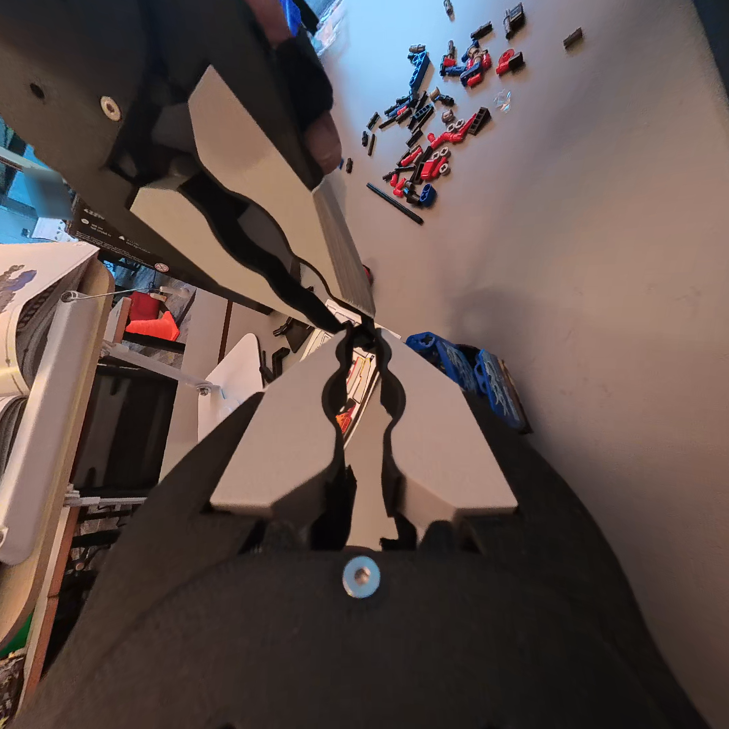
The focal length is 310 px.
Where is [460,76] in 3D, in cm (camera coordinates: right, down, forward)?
(7.8, -23.4, 24.9)

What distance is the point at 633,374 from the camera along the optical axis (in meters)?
0.144

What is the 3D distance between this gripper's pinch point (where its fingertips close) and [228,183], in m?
0.081

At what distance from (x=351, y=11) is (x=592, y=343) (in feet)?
1.829

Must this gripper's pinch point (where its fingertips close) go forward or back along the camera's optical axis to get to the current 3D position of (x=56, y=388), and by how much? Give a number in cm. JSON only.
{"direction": "forward", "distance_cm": 9.0}

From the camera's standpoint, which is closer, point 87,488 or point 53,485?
point 53,485

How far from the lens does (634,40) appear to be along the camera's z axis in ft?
0.572

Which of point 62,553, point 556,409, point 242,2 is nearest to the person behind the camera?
point 242,2

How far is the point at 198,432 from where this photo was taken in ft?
1.449

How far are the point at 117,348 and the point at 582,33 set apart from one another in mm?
450

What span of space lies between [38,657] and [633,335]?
1.890 m

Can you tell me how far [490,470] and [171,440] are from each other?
0.585m

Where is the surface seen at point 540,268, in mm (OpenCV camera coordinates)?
(105, -57, 182)

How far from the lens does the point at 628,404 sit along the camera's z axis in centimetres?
14.3

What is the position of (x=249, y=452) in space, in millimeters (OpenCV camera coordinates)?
(-28, 22, 75)

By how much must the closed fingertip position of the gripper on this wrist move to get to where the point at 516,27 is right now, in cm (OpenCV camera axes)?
(11.3, -23.5, 7.6)

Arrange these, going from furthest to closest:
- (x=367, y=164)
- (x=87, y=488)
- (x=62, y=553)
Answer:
(x=62, y=553), (x=87, y=488), (x=367, y=164)

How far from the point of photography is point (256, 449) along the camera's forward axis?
2.98 inches

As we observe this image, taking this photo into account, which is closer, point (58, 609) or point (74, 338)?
point (74, 338)

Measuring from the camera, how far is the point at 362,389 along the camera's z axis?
0.255m

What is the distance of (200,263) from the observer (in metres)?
0.136

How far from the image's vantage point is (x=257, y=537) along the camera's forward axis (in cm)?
6.0

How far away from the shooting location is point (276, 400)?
0.091 meters

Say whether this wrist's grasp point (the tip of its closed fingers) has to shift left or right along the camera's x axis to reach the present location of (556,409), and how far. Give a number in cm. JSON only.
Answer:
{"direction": "right", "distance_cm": 10.1}

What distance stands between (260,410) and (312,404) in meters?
0.015

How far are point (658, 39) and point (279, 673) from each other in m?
0.304

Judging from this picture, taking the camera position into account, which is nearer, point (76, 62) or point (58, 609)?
point (76, 62)
